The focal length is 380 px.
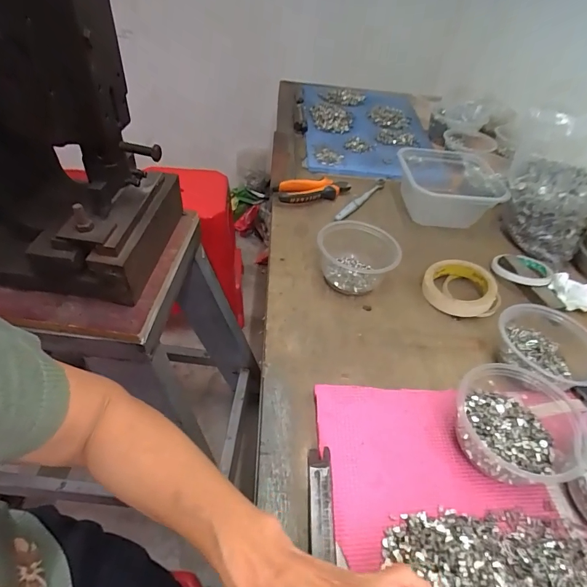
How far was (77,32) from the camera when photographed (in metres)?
0.378

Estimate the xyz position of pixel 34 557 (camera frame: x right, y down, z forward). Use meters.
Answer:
(-0.244, 0.249, 0.356)

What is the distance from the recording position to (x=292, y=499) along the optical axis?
34.5 cm

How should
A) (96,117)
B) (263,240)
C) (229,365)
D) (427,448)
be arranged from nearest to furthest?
1. (427,448)
2. (96,117)
3. (229,365)
4. (263,240)

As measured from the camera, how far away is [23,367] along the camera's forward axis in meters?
0.263

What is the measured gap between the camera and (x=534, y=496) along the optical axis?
35.3cm

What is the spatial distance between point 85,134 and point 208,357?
0.721m

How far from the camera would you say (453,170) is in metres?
0.769

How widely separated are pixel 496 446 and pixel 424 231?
0.415 metres

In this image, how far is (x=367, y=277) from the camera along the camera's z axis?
54.9 cm

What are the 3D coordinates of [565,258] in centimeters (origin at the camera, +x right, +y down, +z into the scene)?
(45.2, -5.8, 62.5)

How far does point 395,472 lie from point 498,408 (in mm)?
128

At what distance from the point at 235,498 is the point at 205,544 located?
37 mm

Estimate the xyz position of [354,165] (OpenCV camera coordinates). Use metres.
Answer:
(0.128, -0.267, 0.796)

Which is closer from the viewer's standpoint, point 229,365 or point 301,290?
point 301,290

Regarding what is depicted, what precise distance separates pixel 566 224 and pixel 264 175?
4.197 ft

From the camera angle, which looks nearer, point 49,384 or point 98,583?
point 49,384

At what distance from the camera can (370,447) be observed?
1.230ft

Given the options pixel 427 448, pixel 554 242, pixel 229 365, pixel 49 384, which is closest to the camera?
pixel 49 384

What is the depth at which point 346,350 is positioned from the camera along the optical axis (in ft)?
1.543

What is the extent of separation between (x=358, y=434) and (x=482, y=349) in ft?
0.713

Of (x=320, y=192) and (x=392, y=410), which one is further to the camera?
(x=320, y=192)

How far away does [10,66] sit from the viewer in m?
0.368
